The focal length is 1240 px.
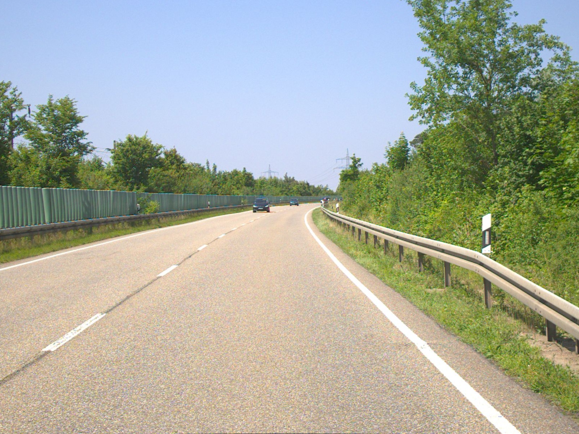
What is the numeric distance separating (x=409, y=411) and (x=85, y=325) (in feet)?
22.2

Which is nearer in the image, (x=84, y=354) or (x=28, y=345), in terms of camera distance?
(x=84, y=354)

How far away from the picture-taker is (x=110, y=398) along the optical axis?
31.1 feet

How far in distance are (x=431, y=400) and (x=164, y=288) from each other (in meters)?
11.6

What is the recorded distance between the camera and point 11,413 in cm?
880

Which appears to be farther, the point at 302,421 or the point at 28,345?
the point at 28,345

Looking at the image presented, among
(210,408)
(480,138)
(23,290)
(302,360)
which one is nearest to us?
(210,408)

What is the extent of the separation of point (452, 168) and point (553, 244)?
1719 centimetres

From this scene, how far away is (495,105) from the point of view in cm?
3492

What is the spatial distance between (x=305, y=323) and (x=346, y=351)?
2780mm

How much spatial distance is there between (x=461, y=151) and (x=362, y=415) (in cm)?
3336

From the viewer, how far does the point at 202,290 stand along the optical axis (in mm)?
20640

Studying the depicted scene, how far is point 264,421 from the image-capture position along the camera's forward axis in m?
8.57

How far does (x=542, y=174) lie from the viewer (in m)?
29.9

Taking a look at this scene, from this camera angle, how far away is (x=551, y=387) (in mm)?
9843

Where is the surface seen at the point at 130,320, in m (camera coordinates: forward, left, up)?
(15.49, 1.99, -1.29)

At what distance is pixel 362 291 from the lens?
20.2 m

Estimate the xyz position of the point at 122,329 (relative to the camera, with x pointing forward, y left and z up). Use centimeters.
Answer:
(1449, 195, -131)

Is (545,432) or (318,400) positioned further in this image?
(318,400)

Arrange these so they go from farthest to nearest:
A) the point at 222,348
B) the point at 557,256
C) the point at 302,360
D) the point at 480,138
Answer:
the point at 480,138
the point at 557,256
the point at 222,348
the point at 302,360

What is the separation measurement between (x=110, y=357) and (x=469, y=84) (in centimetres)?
2454

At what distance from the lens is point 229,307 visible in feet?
57.2

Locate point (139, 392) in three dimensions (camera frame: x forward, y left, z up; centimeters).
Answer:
(978, 118, -138)
